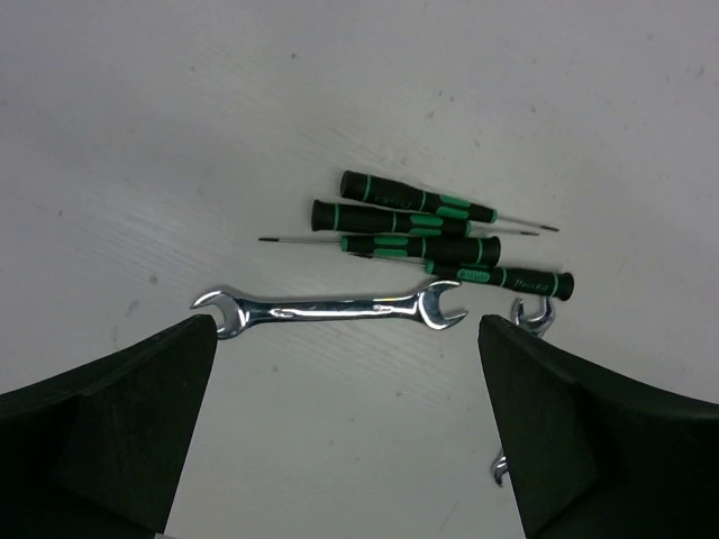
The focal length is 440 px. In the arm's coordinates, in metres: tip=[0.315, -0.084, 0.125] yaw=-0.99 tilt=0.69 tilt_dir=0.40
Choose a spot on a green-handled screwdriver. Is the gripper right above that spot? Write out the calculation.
Green-handled screwdriver: pixel (530, 281)
Going straight down, the gripper lands at: (323, 259)
Error right in the picture: about 0.134 m
Error up in the picture: about -0.017 m
Picture right, in the arm's axes = (cos(yaw), sin(yaw)) = (cos(-0.99), sin(-0.99)) = (0.549, -0.836)
Picture up, in the arm's axes = (-sin(yaw), cos(yaw)) = (0.836, 0.549)
Move = error right * picture right + error up * picture up = 0.134 * (0.549, -0.836) + (-0.017) * (0.836, 0.549) = (0.059, -0.121) m
Goal = tip + move = (0.315, -0.084) + (0.059, -0.121) = (0.374, -0.205) m
Distance to move = sqrt(0.059^2 + (-0.121)^2) = 0.135 m
Lined up (within 0.02 m)? 0.135 >= 0.02, so no
